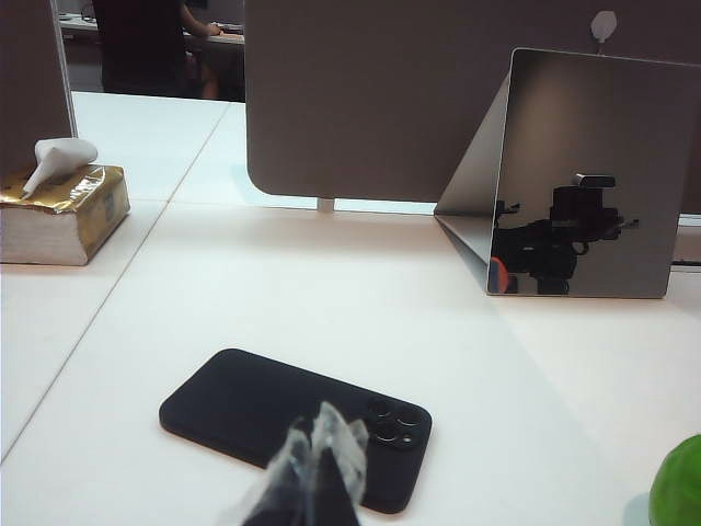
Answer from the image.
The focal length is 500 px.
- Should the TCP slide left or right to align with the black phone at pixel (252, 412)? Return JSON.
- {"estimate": "left"}
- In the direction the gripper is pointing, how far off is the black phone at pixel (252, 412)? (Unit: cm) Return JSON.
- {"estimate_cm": 16.6}
